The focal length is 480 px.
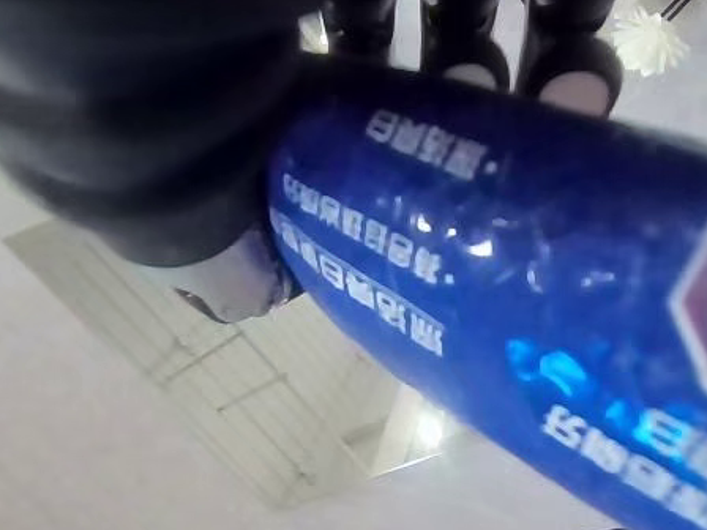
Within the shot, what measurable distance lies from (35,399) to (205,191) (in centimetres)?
92.4

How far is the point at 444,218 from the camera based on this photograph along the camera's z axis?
0.06 metres

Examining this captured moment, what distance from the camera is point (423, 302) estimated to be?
0.06 m

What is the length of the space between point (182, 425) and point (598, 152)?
0.82 meters

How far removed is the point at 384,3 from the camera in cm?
8.7

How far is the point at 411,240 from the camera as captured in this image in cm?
6.3

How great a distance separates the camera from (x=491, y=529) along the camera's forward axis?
0.66 metres

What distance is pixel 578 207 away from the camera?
0.06 metres

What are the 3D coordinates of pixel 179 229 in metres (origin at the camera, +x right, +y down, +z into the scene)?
(-0.026, -0.005, 0.071)

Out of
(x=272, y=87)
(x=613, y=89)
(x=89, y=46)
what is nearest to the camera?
(x=89, y=46)

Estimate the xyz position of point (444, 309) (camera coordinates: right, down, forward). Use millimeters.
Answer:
(12, 6, 61)

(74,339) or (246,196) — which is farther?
(74,339)

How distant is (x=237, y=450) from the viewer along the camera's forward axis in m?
0.78

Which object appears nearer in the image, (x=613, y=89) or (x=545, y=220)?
(x=545, y=220)

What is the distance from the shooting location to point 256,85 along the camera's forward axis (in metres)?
0.06

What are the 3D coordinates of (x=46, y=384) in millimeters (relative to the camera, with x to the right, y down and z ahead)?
(-498, 194, 786)

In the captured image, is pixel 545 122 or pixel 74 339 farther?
pixel 74 339

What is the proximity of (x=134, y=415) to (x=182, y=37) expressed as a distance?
2.779 feet

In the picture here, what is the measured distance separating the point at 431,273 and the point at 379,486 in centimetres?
72.5

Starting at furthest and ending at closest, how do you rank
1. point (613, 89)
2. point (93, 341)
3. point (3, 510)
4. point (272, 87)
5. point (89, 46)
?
point (3, 510) > point (93, 341) > point (613, 89) > point (272, 87) > point (89, 46)

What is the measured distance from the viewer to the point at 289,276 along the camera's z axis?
0.09 meters
